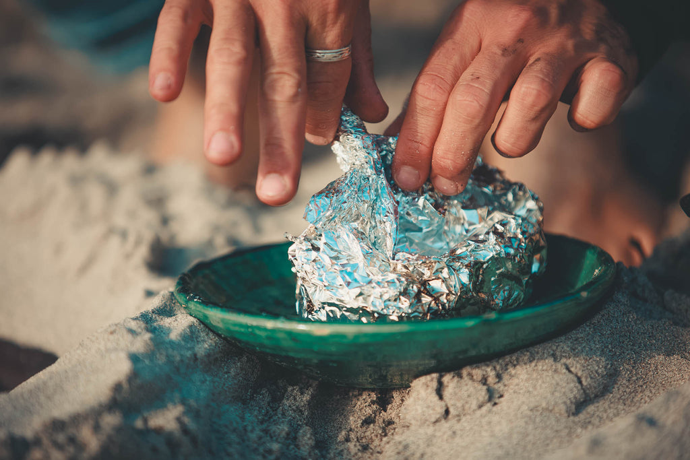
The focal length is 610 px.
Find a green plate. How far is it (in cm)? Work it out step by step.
Pixel: (381, 349)
Edge pixels: (192, 314), (596, 308)
Apparent size = sqrt((596 - 192)**2 + (314 - 308)**2) = 404 px
True size ~ 17.2 cm
Depth = focal length * true size / apparent size = 610 * 17.2 / 404 = 26.0 cm
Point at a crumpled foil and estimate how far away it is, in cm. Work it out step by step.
Pixel: (412, 242)
Edge pixels: (290, 238), (544, 248)
Apparent size = sqrt((544 - 290)**2 + (248 - 238)**2) = 254 px
True size ~ 12.4 cm
Depth = focal length * true size / apparent size = 610 * 12.4 / 254 = 29.8 cm
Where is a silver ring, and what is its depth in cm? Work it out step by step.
Pixel: (328, 54)
Edge pixels: (306, 56), (351, 52)
Apparent size = sqrt((351 - 306)**2 + (56 - 52)**2) = 45 px
True size ~ 2.0 cm
Depth = focal length * true size / apparent size = 610 * 2.0 / 45 = 27.1 cm
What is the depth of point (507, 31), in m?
0.298
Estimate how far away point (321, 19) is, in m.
0.269
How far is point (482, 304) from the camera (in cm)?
28.9
